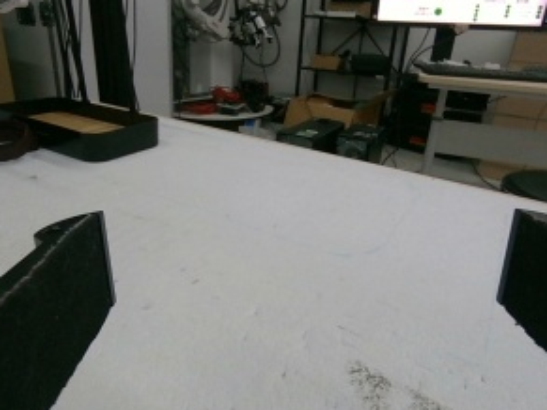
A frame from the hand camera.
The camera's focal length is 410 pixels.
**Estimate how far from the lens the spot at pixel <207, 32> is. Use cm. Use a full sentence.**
The depth of the spot at pixel <207, 32> is 274.8 centimetres.

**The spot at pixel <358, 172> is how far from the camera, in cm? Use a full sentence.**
The spot at pixel <358, 172> sits 42.7 centimetres from the camera.

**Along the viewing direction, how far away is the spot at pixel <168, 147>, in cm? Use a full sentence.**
In camera coordinates, the spot at pixel <168, 147> has a depth of 46.5 centimetres.

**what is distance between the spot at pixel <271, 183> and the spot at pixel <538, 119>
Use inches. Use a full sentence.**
The 3D distance between the spot at pixel <271, 183> and the spot at pixel <538, 119> comes to 88.9 inches.

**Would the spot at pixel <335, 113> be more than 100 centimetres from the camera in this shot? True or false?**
True.

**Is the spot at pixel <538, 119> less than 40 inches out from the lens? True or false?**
False.

